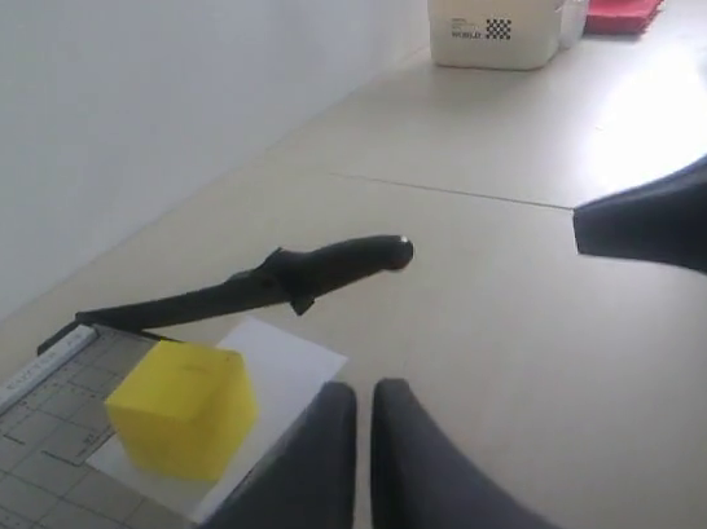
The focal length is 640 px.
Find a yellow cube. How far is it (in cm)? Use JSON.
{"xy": [181, 413], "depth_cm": 37.2}
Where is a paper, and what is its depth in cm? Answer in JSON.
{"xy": [291, 367], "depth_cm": 48.4}
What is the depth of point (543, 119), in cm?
94.5
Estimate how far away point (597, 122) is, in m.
0.913
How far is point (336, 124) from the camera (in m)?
1.025
